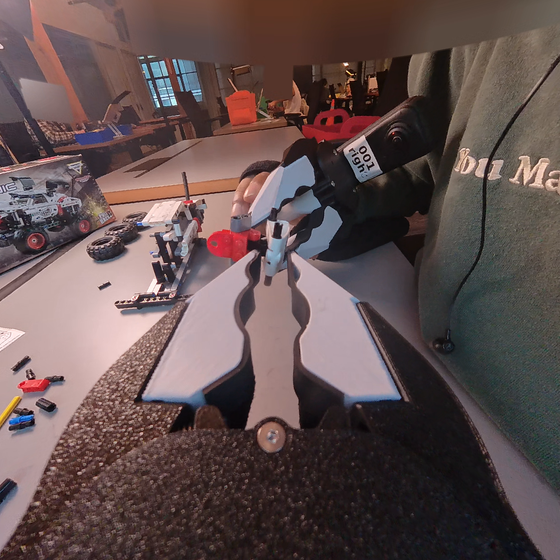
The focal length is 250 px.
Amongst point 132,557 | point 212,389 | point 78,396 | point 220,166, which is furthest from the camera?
point 220,166

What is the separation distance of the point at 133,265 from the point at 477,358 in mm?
445

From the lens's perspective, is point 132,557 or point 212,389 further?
point 212,389

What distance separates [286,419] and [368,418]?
143mm

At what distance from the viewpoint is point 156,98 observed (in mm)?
4612

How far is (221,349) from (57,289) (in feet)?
1.393

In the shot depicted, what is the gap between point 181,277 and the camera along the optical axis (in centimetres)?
33.5

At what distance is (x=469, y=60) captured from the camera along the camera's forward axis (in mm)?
213

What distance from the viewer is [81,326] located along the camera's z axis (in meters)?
0.292

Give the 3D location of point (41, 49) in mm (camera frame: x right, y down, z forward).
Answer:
(-2944, -2831, 3042)

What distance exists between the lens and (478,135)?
17.3 cm

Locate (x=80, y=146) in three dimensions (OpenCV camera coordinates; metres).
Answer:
(-2.040, -1.359, 2.522)

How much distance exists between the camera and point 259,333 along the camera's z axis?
0.834 feet

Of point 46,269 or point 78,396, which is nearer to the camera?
point 78,396

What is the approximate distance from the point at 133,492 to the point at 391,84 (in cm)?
142.0

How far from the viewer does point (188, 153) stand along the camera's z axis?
1101 mm

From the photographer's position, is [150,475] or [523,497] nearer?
[150,475]

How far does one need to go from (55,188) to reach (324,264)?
524 millimetres

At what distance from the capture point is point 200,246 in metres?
0.427

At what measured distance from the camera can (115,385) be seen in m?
0.066

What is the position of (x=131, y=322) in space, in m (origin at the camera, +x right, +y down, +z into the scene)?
(-0.175, 0.051, 0.289)

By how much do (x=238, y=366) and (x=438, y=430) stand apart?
5.2 cm

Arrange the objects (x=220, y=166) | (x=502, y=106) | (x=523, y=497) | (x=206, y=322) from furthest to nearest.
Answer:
1. (x=220, y=166)
2. (x=502, y=106)
3. (x=523, y=497)
4. (x=206, y=322)
